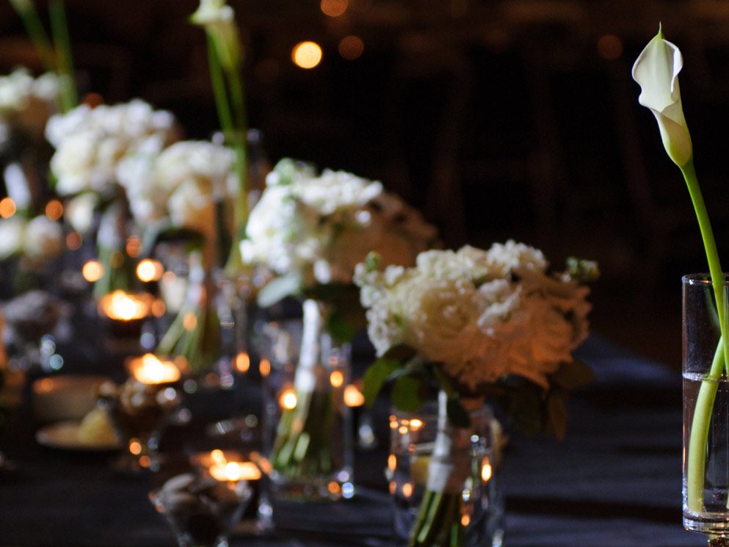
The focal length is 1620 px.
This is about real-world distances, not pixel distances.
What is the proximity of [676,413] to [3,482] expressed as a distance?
1.06m

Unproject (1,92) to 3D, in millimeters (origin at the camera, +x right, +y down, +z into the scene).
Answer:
(-818, -408, 3695)

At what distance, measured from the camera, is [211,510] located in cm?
183

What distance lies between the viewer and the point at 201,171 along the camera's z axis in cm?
277

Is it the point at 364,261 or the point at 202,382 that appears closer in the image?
the point at 364,261

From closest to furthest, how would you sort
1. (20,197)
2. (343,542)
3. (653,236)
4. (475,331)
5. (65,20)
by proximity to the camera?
(475,331) → (343,542) → (20,197) → (653,236) → (65,20)

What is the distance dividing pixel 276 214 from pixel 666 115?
961 millimetres

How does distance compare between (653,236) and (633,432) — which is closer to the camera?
(633,432)

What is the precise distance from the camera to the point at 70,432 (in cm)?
250

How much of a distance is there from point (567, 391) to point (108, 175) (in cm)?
167

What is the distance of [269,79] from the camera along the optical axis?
9827 millimetres

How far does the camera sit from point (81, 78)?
8.38m

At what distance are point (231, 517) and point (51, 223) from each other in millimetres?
1726

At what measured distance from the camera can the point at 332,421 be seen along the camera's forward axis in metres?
2.23

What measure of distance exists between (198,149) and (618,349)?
96 centimetres

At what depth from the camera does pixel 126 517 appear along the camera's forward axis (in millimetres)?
2099

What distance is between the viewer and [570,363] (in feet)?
5.53

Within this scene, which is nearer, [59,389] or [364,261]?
[364,261]

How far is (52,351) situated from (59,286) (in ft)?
1.31

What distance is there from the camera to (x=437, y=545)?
176 cm

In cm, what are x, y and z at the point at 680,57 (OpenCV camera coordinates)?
(22, -15, 114)

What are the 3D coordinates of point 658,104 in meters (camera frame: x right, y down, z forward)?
(0.22, -0.12, 1.19)

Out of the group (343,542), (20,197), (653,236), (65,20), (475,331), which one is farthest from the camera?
(65,20)
